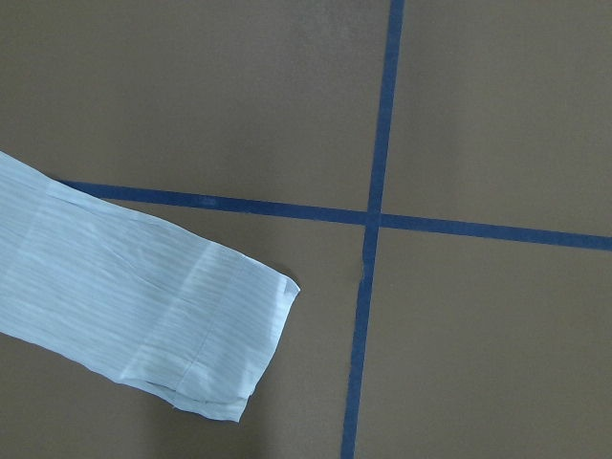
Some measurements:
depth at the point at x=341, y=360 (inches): 12.9
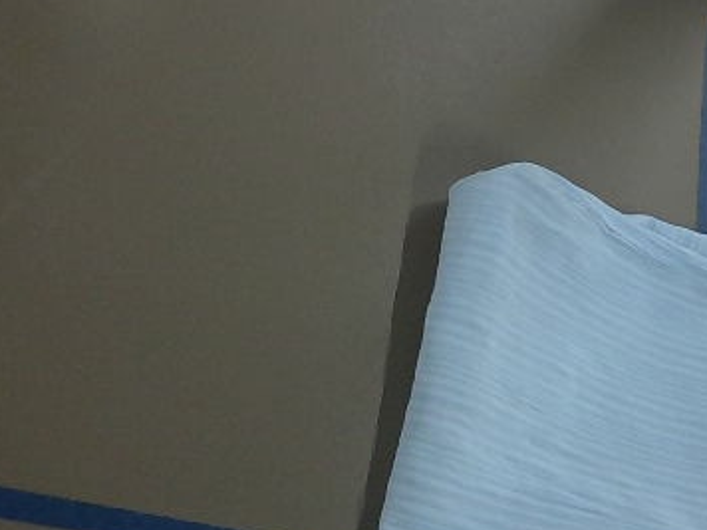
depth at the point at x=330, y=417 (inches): 14.9
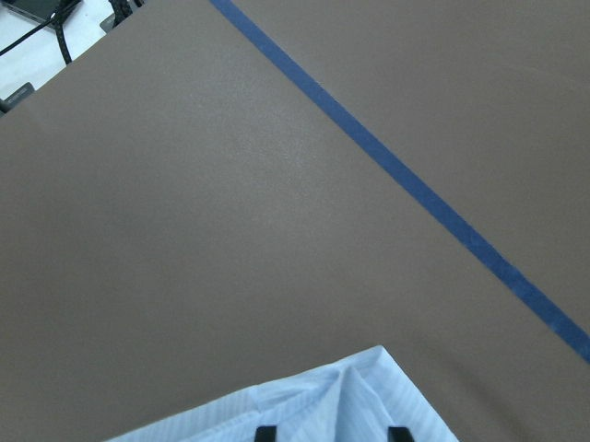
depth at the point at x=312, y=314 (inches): 8.6
